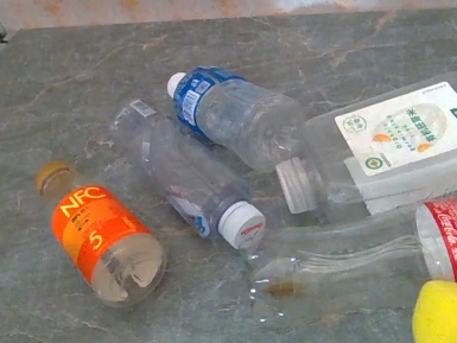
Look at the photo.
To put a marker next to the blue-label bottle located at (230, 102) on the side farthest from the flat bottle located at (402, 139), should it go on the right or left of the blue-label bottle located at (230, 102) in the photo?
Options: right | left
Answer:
left
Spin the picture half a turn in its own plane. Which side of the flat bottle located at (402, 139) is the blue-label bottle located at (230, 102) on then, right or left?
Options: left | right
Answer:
right
